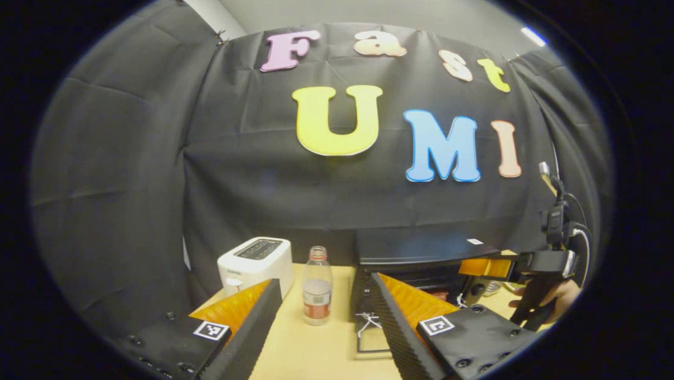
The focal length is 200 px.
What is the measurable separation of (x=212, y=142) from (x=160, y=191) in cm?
32.3

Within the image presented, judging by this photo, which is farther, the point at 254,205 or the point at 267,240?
the point at 254,205

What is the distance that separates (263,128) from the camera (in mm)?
699

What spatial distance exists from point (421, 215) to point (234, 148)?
786 mm

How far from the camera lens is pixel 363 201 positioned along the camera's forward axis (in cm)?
69.9

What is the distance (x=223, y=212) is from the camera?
0.705 metres

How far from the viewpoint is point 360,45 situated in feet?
2.305

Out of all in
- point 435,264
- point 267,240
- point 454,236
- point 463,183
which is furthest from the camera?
point 463,183

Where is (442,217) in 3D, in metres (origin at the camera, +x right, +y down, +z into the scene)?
(0.421, 0.119, 0.692)

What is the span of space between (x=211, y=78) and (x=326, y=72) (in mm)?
588

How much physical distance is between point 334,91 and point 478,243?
0.771 meters

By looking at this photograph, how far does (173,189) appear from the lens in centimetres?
56.8

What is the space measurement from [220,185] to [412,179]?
0.753m

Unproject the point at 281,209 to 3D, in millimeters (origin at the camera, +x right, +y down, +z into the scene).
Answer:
(-204, 80, 701)

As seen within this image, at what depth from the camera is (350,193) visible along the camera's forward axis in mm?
698

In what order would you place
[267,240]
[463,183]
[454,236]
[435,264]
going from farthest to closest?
1. [463,183]
2. [267,240]
3. [454,236]
4. [435,264]

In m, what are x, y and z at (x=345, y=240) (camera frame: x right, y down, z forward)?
(0.035, 0.213, 0.704)

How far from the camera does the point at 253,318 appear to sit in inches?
3.02

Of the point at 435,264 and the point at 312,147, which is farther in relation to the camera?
the point at 312,147

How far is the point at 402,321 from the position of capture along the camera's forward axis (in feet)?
0.244

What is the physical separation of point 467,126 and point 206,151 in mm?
1139

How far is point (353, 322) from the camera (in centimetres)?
36.7

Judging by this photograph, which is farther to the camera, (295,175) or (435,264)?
(295,175)
